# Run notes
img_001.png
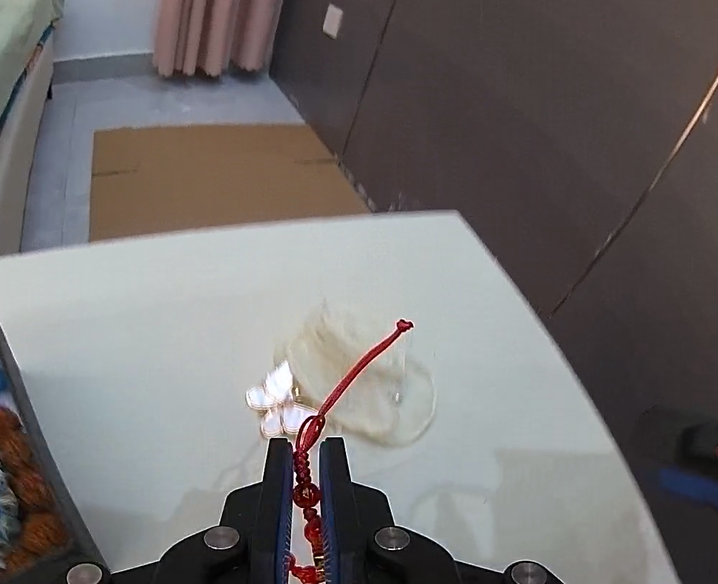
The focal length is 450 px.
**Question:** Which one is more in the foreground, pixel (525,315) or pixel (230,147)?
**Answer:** Pixel (525,315)

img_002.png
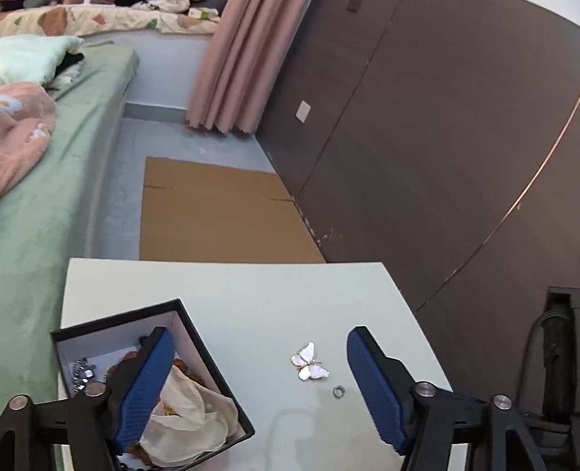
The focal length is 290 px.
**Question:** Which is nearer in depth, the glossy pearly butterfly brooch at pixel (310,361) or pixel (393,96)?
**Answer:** The glossy pearly butterfly brooch at pixel (310,361)

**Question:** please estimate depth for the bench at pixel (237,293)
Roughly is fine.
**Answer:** 12 in

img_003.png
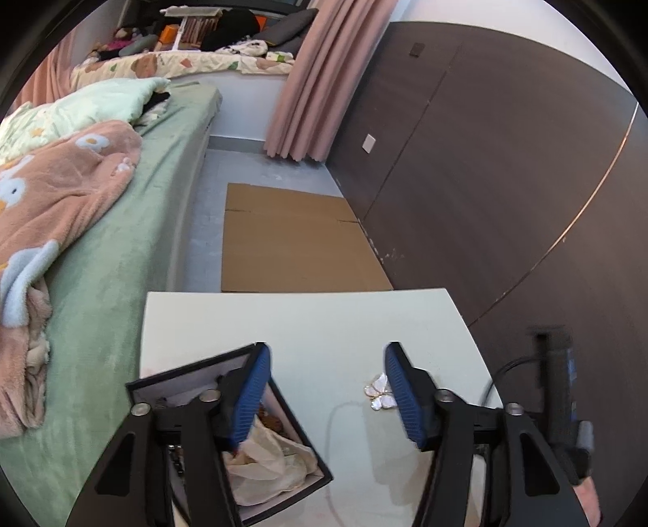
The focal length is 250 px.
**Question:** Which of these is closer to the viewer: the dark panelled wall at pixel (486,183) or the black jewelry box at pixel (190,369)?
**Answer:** The black jewelry box

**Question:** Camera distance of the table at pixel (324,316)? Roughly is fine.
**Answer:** 11 in

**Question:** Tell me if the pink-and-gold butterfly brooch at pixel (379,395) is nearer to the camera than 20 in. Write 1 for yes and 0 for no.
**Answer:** 1

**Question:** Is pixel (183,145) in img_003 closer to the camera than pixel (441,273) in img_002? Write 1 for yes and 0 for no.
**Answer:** 1

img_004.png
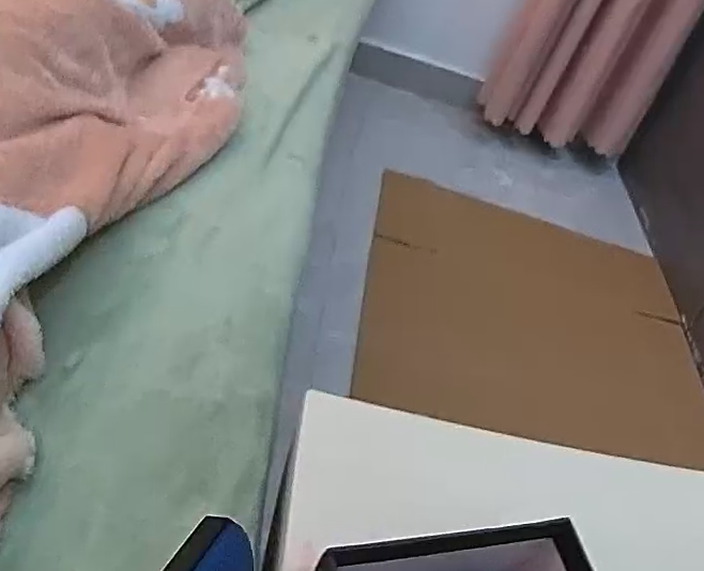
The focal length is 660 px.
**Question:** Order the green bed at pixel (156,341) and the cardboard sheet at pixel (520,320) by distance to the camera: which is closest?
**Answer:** The green bed

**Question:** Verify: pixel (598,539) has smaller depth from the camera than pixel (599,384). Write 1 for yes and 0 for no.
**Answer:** 1

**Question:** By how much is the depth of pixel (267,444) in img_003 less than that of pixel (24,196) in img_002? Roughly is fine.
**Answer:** 5 in

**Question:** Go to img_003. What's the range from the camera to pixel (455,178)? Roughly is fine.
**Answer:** 29 in

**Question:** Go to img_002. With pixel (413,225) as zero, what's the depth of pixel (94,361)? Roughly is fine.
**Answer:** -24 in

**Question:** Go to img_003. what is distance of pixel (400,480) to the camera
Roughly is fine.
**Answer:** 7 in

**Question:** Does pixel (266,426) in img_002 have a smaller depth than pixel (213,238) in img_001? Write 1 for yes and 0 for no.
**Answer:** 1

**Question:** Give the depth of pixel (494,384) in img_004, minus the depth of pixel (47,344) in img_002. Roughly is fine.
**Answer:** 33 in

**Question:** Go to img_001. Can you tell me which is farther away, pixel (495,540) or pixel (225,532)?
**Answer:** Pixel (495,540)

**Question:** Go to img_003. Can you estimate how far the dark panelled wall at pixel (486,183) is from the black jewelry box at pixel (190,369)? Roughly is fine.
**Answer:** 33 in

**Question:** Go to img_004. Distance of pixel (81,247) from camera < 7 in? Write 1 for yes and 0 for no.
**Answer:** 0

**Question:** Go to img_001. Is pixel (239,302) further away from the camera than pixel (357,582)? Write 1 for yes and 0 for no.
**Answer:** 1

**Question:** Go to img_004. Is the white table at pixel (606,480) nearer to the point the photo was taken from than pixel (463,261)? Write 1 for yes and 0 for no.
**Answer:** 1

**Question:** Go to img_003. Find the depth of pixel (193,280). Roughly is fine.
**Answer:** 29 in

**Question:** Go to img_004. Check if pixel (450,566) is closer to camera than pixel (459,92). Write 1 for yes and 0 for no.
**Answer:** 1

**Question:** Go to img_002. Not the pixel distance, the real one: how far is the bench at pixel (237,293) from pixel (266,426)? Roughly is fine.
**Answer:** 6 in

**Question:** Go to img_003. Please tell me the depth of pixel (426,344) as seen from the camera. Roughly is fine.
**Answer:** 12 in

